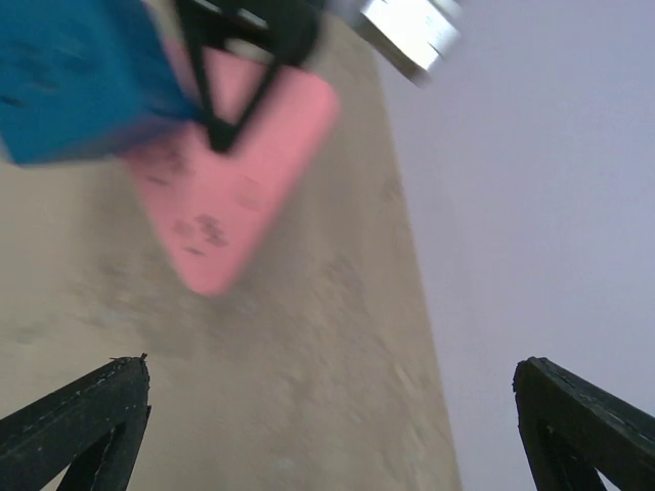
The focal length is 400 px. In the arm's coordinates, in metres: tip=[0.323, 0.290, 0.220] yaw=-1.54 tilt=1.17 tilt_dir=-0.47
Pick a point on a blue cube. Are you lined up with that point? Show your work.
Blue cube: pixel (89, 89)
Where the gripper would land if lowered vertically: (47, 418)
Error right in the image ≈ -0.059 m, ignoring height (the point only appears right of the landing spot because of the viewpoint)
Error up in the image ≈ 0.099 m
Image right, in the arm's axes = (cos(yaw), sin(yaw)) = (cos(-1.54), sin(-1.54)) = (0.031, -1.000)
Image up, in the arm's axes = (-sin(yaw), cos(yaw)) = (1.000, 0.031)
Move = error right × image right + error up × image up = -0.059 × (0.031, -1.000) + 0.099 × (1.000, 0.031) = (0.097, 0.062) m
Goal = tip + move = (0.323, 0.290) + (0.097, 0.062) = (0.420, 0.352) m
Distance to move = √(0.097² + 0.062²) = 0.115 m
Lined up (within 0.02 m)? 0.115 ≥ 0.02, so no
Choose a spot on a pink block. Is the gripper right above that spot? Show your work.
Pink block: pixel (212, 204)
Where the gripper would land if lowered vertically: (47, 418)
Error right in the image ≈ 0.015 m
Error up in the image ≈ 0.101 m
Image right, in the arm's axes = (cos(yaw), sin(yaw)) = (cos(-1.54), sin(-1.54)) = (0.031, -1.000)
Image up, in the arm's axes = (-sin(yaw), cos(yaw)) = (1.000, 0.031)
Move = error right × image right + error up × image up = 0.015 × (0.031, -1.000) + 0.101 × (1.000, 0.031) = (0.101, -0.012) m
Goal = tip + move = (0.323, 0.290) + (0.101, -0.012) = (0.424, 0.278) m
Distance to move = √(0.101² + (-0.012)²) = 0.102 m
Lined up (within 0.02 m)? 0.102 ≥ 0.02, so no
